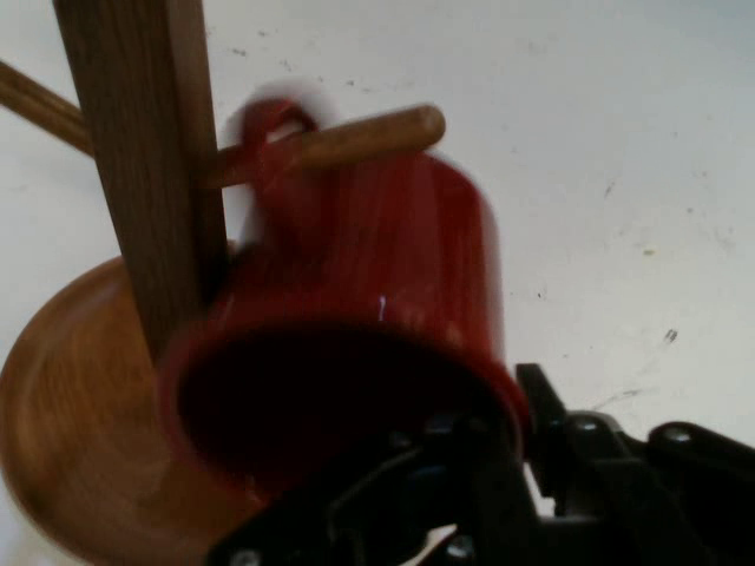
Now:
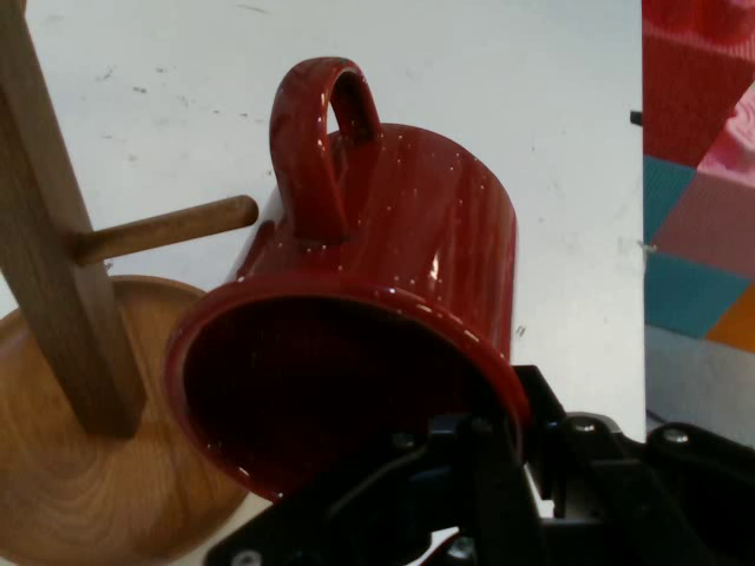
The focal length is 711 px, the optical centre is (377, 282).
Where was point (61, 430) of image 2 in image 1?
[139, 407]
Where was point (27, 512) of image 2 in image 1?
[94, 498]
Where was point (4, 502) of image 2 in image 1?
[68, 485]
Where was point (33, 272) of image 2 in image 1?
[145, 197]
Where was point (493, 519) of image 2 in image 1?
on the gripper
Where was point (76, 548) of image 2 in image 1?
[146, 547]
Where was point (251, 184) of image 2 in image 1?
hidden
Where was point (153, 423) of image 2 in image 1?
hidden
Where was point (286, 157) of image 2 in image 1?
moved
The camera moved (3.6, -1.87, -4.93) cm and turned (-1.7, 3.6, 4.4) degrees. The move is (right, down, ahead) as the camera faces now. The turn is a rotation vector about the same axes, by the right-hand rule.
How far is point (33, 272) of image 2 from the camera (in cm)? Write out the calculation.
In image 1: (145, 197)
Lens distortion: small
Without the rotation = (145, 197) rotated by (1.7, -3.6, -4.4) degrees = (87, 194)
Parallax in y = 194 - 272 = -78 px
Pixels from centre = 194 - 282 = -88 px
Depth = (focal length * move down - pixels from centre * move ahead) / parallax = (711 * (-1.87) - (-88) * (-4.93)) / (-78) = (-1329.57 - 433.84) / (-78) = -1763.41 / (-78) = 22.6 cm
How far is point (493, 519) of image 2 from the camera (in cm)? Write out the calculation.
In image 1: it moves with the camera, so can't triangulate
Depth by eye: about 10.3 cm
